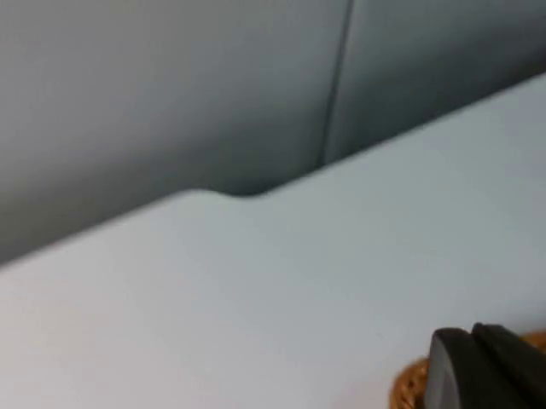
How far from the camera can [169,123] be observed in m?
0.41

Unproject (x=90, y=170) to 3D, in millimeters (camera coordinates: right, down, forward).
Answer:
(-145, -34, 410)

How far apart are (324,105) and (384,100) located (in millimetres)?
75

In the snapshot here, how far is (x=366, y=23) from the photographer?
425 millimetres

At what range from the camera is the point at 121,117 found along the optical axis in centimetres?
38.4

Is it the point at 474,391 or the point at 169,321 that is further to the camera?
the point at 169,321

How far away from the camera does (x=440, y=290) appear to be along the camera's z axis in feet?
1.28

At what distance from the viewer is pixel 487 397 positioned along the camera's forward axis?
3.42 inches

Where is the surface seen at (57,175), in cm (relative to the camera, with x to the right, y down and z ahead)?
(-16.5, -2.9, 39.8)

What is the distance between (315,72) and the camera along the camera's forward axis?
43.9cm

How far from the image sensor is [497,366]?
0.10 m

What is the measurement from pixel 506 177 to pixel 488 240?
6.4 centimetres

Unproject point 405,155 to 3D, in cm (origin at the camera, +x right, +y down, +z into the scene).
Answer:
(10.9, -5.0, 44.4)

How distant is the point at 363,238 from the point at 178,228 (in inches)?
5.62

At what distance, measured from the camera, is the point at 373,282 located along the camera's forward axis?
39.0 cm

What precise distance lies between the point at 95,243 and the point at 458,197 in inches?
11.34

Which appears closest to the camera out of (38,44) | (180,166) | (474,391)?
(474,391)

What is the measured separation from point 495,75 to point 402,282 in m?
0.32

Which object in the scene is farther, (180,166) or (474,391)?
(180,166)

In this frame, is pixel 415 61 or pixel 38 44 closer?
pixel 38 44

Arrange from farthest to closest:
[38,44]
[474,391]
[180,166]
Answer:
[180,166] → [38,44] → [474,391]

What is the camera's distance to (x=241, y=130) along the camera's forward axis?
1.484 ft

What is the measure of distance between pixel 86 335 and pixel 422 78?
0.39m
